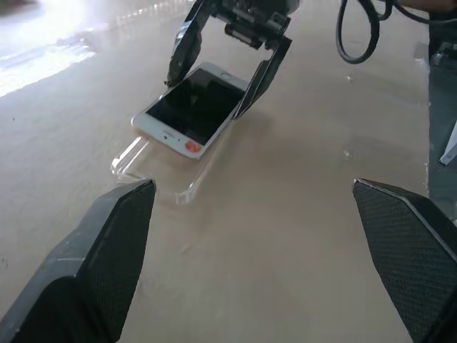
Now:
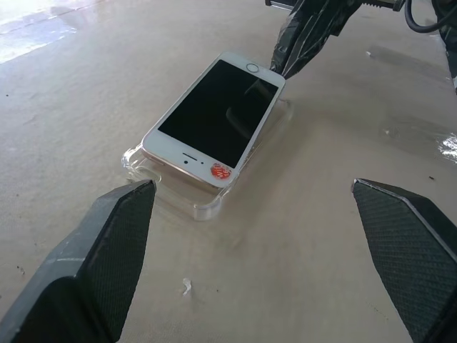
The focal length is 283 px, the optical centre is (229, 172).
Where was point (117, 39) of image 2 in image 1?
[114, 69]
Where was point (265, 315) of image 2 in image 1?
[200, 310]
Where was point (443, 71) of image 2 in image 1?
[420, 96]
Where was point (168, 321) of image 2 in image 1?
hidden
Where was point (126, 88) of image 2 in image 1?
[114, 113]
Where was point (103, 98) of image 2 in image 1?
[94, 122]
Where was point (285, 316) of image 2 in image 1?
[217, 312]
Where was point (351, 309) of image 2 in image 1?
[277, 310]
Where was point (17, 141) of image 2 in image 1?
[17, 158]
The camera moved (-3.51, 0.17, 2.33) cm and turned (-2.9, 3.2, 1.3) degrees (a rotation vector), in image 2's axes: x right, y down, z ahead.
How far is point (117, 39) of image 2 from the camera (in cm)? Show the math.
Same point in image 1: (114, 69)
Lens distortion: small
Corrected for the turn = (114, 69) rotated by (2.9, -3.2, -1.3) degrees = (90, 53)
Shift in x = 90 - 117 = -27 px
Pixels from centre = 90 - 229 = -139 px
Depth = (focal length * move right - pixels from centre * move ahead) / shift = (283 * (-3.51) - (-139) * 2.33) / (-27) = (-993.33 - (-323.87)) / (-27) = -669.46 / (-27) = 24.8 cm
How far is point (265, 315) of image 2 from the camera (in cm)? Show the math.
Same point in image 1: (200, 310)
Lens distortion: small
Corrected for the turn = (200, 310) rotated by (2.9, -3.2, -1.3) degrees = (188, 294)
Shift in x = 188 - 265 = -77 px
Pixels from centre = 188 - 229 = -41 px
Depth = (focal length * move right - pixels from centre * move ahead) / shift = (283 * (-3.51) - (-41) * 2.33) / (-77) = (-993.33 - (-95.53)) / (-77) = -897.8 / (-77) = 11.7 cm
